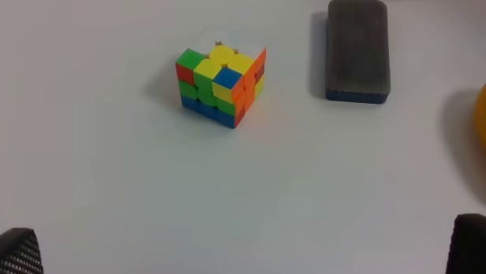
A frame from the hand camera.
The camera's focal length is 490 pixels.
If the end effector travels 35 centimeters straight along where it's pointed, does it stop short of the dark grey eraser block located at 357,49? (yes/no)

no

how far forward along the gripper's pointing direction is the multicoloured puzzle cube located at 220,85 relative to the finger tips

16.2 centimeters

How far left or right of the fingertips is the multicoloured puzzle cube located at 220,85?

left by 0.7 centimeters

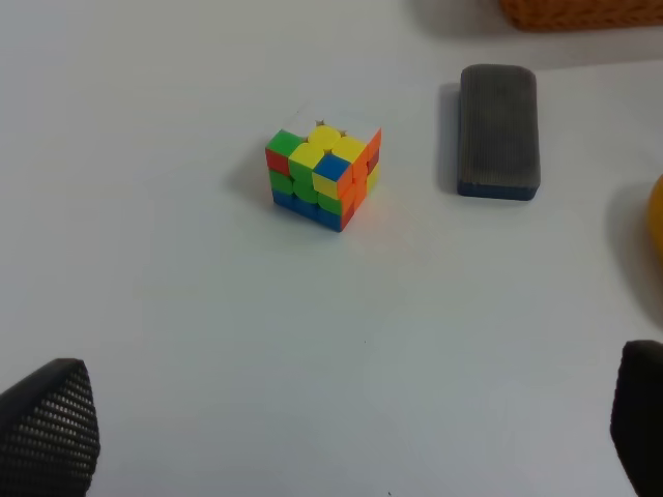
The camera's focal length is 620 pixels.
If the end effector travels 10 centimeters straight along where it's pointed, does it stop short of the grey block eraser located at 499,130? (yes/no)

yes

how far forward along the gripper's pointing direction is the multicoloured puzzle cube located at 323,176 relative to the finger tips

21.8 centimeters

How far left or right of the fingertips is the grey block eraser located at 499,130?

right by 10.1 centimeters

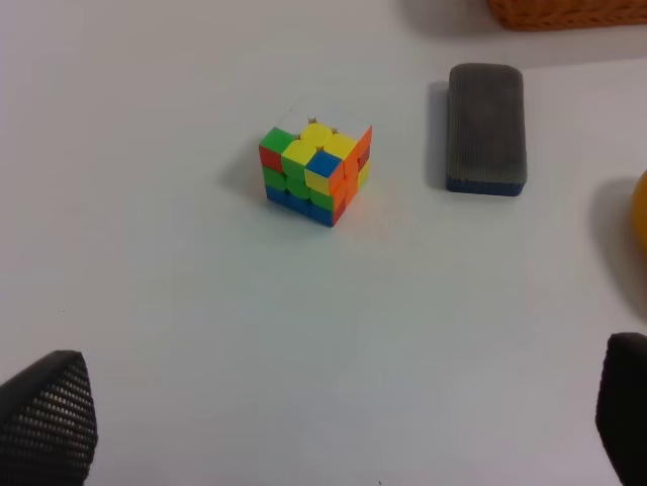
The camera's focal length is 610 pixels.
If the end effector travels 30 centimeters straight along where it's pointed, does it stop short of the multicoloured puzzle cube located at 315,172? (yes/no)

no

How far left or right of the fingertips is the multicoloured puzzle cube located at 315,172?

left by 0.7 centimeters

